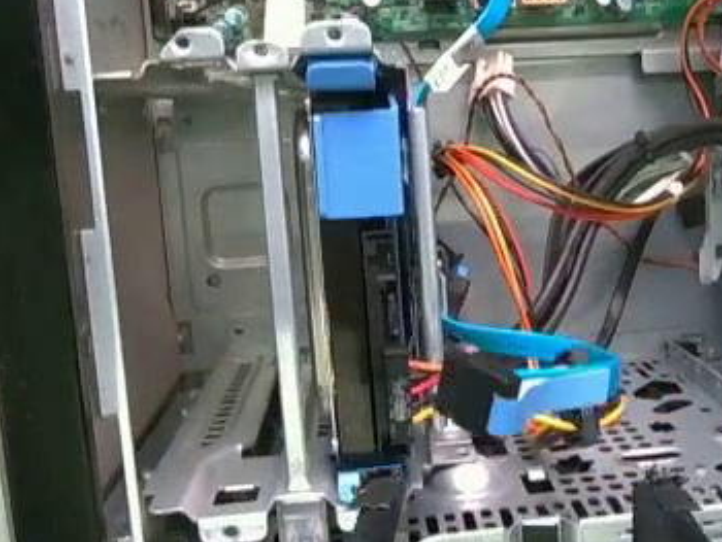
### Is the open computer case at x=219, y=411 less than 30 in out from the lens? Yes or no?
Yes.

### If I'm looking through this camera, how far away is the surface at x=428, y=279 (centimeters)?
22.0 cm.

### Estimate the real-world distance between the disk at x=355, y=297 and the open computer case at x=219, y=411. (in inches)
4.2 in.

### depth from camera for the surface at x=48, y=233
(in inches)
7.5 in.

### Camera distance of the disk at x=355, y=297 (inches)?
8.5 in.

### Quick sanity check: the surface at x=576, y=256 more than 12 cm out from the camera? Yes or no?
Yes.

